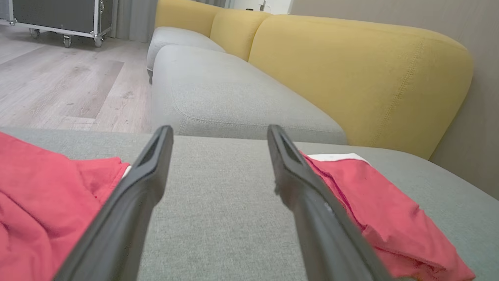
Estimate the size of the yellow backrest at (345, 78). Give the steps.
Physical span: about 109.1 cm
Edge pixels: (248, 60), (462, 101)
Span in pixels = sqrt((462 - 248)^2 + (101 - 60)^2) = 218 px
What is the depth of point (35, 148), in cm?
24.6
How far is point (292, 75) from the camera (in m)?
1.145
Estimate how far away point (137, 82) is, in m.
1.755
